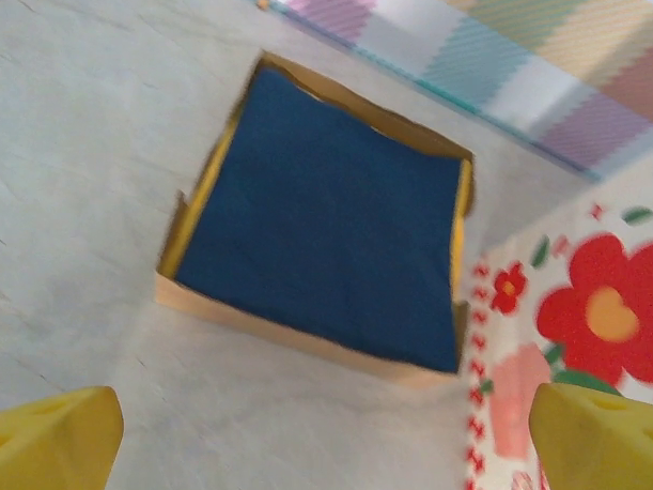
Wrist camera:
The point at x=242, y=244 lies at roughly 0.283m from the camera.
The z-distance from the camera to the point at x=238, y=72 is 0.397m.
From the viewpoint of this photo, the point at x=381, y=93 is 0.458m away.
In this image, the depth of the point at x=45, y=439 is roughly 0.068m.
